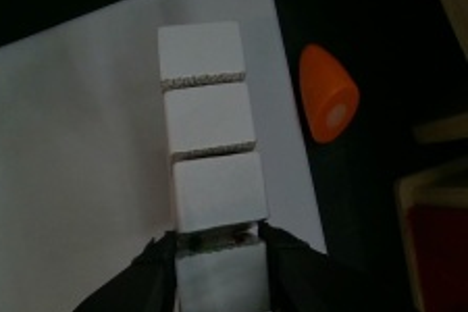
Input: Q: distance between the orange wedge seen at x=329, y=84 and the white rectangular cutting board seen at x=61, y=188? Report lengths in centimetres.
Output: Close to 15.7 cm.
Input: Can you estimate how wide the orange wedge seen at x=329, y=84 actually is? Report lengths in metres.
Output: Around 0.030 m across.
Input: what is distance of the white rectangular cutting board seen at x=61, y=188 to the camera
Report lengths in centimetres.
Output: The white rectangular cutting board seen at x=61, y=188 sits about 18.4 cm away.
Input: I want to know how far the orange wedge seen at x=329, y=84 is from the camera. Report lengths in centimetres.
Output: The depth is 18.1 cm.
